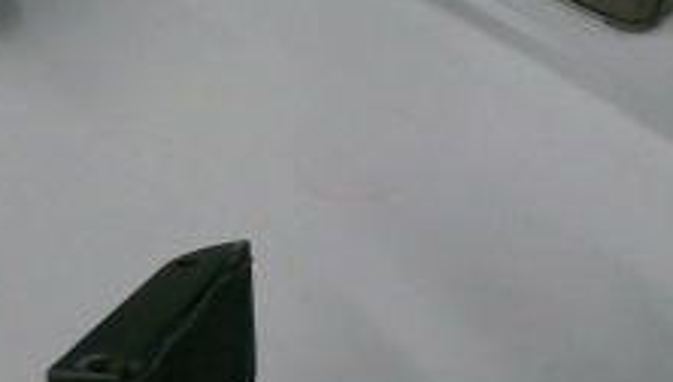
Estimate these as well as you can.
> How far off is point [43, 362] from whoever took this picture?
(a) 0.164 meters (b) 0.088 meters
a
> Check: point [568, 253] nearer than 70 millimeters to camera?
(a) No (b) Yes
a
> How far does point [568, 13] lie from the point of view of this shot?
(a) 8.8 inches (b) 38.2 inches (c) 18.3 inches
a
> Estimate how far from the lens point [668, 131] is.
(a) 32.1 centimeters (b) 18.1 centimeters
b
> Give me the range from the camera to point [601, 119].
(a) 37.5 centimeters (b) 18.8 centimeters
b
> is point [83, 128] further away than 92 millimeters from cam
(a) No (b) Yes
b
